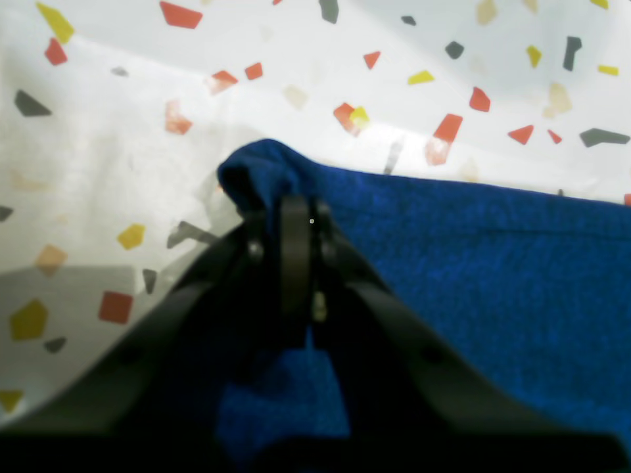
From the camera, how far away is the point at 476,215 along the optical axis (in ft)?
0.418

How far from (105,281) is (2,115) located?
6.4 cm

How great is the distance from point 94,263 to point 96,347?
0.087ft

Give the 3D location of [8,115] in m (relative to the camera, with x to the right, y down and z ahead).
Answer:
(-0.100, -0.040, 0.107)

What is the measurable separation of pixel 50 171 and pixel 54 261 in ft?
0.096

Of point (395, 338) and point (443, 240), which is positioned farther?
point (443, 240)

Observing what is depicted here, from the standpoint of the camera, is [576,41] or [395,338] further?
[576,41]

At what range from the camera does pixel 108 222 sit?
0.362ft

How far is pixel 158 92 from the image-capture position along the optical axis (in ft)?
0.385

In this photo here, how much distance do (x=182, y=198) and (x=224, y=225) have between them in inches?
0.65

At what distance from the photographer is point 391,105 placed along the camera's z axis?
0.130 m

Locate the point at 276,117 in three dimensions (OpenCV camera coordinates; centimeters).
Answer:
(-1.4, -4.1, 12.4)

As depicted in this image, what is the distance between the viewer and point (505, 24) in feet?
0.458

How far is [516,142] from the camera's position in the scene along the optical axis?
0.136 metres

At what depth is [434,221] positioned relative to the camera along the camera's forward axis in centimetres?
12.5

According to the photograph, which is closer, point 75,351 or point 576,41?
point 75,351

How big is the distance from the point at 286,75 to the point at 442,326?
0.333 ft

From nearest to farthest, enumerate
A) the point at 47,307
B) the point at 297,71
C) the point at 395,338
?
the point at 395,338
the point at 47,307
the point at 297,71

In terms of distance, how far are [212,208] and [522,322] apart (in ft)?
0.373

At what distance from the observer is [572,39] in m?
0.143

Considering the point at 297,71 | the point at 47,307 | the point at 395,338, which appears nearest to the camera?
the point at 395,338

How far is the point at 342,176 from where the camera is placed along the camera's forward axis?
124 mm

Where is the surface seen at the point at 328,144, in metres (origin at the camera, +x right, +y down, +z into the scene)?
(0.004, -0.032, 0.125)
